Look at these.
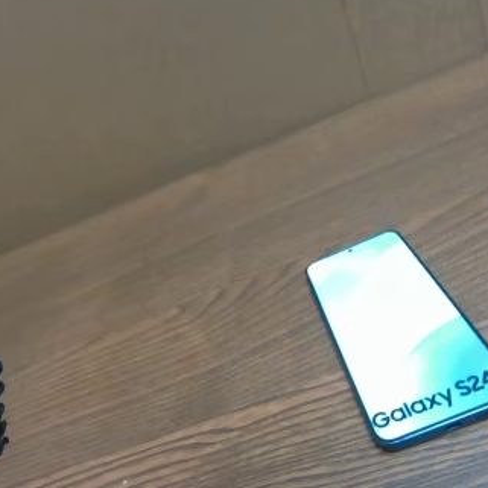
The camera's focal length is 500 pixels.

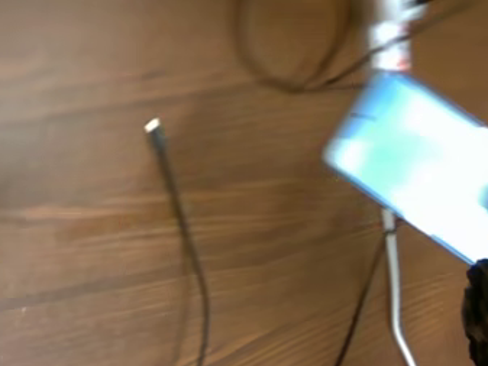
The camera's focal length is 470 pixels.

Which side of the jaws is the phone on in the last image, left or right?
Right
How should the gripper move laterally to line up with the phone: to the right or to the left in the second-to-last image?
Right
